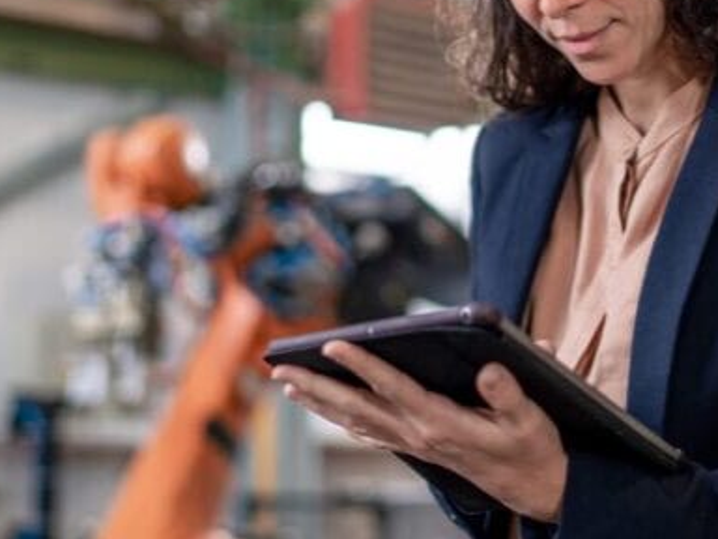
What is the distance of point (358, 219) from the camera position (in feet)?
14.6

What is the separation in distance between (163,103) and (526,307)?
21.1ft

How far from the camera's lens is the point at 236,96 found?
7465 mm

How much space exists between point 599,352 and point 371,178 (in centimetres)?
336

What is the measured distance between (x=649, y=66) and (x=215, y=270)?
3.38m

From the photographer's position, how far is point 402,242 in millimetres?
4447

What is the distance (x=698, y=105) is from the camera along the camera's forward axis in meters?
1.18

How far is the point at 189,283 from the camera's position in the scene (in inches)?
179

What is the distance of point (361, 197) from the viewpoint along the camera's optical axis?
4.42m

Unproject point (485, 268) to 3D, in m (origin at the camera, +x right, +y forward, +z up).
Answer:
(0.10, 1.26, 0.00)

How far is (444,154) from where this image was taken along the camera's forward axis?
7.71 meters

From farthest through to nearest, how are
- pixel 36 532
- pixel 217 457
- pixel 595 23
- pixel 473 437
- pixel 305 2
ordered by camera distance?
pixel 305 2 > pixel 36 532 > pixel 217 457 > pixel 595 23 > pixel 473 437

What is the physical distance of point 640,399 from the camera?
1.06 m

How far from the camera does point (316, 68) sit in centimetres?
748

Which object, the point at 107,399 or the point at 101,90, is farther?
the point at 101,90

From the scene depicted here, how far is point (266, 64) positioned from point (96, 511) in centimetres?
212

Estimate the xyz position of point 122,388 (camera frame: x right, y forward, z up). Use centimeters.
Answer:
(-66, 462, -33)

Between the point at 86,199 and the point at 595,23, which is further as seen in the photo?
the point at 86,199

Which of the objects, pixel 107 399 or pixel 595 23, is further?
pixel 107 399

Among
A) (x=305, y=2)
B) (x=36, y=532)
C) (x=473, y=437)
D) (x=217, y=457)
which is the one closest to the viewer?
(x=473, y=437)

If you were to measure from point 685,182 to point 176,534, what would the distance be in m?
3.52

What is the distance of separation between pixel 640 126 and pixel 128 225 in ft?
11.3

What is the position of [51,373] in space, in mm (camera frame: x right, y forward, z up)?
(-1304, 7023, -438)
